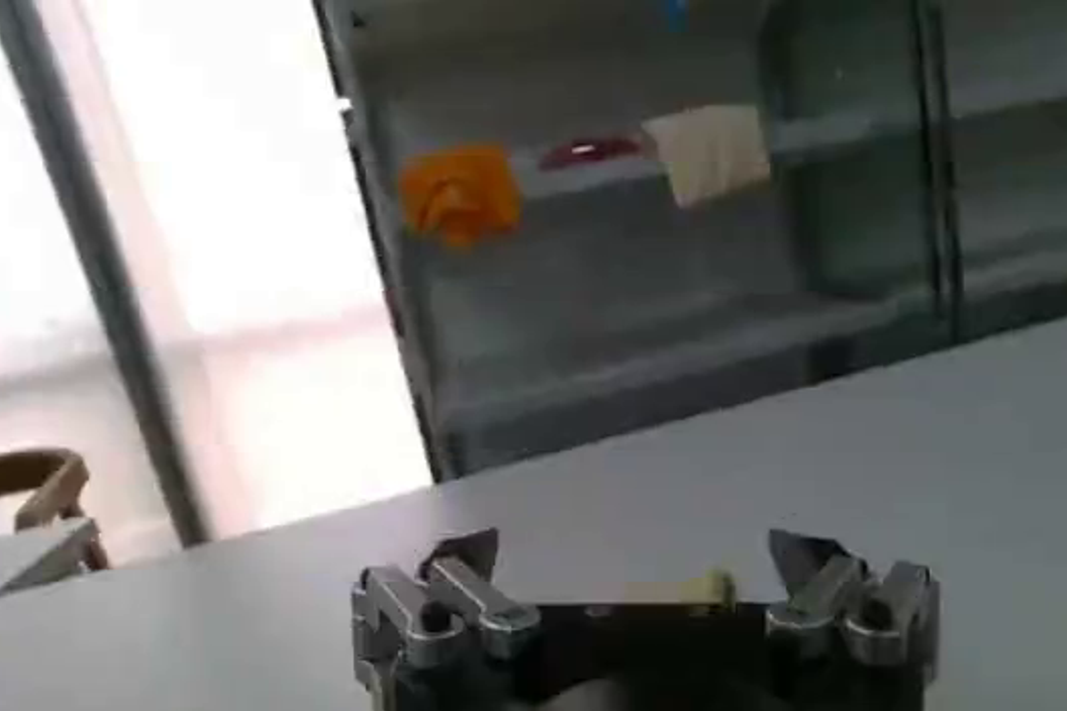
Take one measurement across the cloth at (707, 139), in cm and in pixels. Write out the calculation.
True size ≈ 15.0 cm
Opposite edges: (698, 110), (725, 192)
Size in the image = √((725 − 698)² + (192 − 110)²) = 86 px
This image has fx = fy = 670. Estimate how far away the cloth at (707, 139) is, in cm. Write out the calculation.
Distance from the camera = focal length × true size ÷ size in the image = 670 × 15.0 ÷ 86 = 116.9 cm
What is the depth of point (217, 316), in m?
1.607
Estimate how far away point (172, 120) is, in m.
1.512
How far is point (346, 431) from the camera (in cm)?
170.6
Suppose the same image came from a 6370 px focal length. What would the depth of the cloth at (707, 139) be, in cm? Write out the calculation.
Distance from the camera = focal length × true size ÷ size in the image = 6370 × 15.0 ÷ 86 = 1111.0 cm
